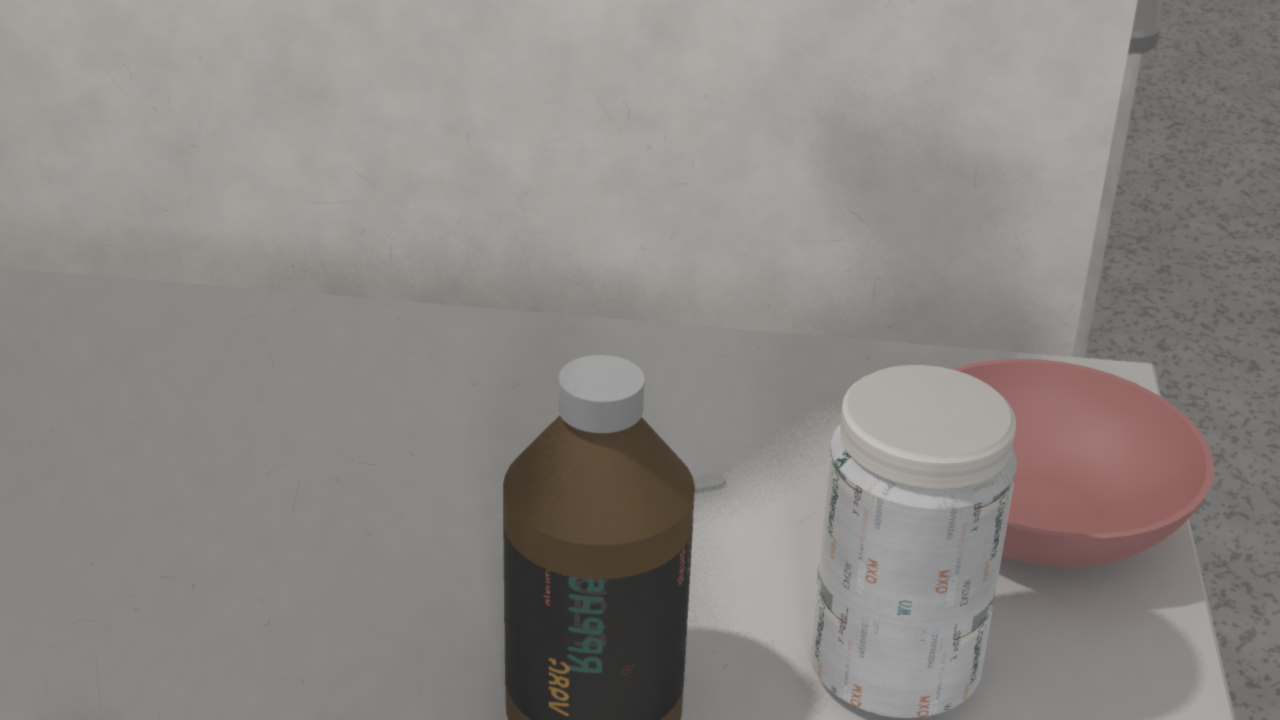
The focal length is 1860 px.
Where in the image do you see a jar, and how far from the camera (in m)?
(912, 539), 0.674 m

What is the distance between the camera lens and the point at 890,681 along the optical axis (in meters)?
0.711

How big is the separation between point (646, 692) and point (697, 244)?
2.067 ft

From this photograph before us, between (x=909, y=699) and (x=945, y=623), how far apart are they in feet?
0.126

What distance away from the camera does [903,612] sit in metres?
0.692

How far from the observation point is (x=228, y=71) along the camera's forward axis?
125.2cm

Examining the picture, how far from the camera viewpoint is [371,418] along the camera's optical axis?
892 mm

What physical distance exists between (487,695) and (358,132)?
2.036ft

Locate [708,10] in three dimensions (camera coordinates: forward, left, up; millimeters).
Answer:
(1191, -44, 224)

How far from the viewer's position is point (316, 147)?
1275 millimetres

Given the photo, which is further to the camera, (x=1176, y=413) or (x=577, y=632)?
(x=1176, y=413)

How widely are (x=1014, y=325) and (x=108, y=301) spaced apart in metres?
0.624

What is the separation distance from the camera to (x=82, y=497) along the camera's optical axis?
832 mm

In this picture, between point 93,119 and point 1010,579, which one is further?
point 93,119

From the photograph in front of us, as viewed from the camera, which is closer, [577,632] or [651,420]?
[577,632]

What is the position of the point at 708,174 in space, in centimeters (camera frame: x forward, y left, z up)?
(125.3, -4.6, 12.5)

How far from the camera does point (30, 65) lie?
4.154 feet

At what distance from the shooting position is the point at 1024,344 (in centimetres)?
129.6
